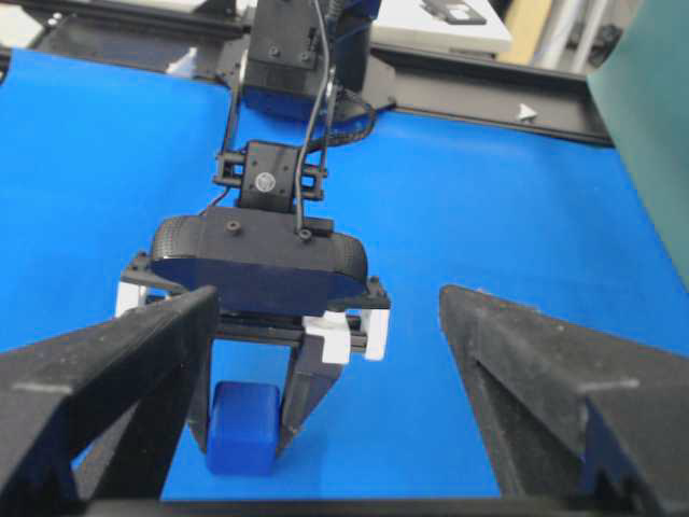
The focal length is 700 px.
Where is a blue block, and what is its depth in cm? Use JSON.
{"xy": [244, 415], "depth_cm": 38.2}
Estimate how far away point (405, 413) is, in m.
0.47
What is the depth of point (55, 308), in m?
0.48
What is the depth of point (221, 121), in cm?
70.5
